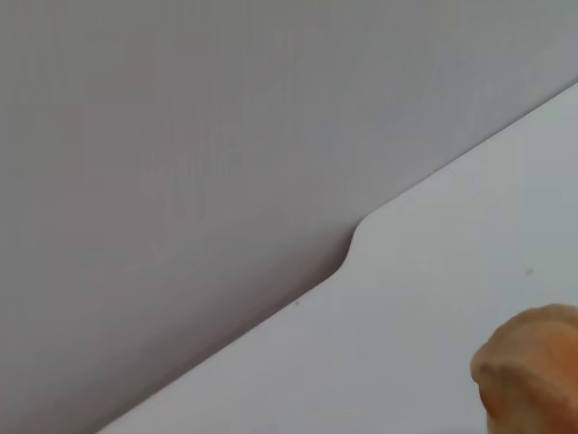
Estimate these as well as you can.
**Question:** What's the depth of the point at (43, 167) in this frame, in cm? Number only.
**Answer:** 26.6

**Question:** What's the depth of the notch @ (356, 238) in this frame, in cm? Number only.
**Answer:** 43.2

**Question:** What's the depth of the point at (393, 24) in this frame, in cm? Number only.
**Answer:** 37.0

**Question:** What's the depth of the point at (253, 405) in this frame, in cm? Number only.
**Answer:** 34.1

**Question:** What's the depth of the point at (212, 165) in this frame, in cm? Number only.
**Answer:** 32.7

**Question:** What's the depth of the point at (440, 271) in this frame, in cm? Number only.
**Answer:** 41.1

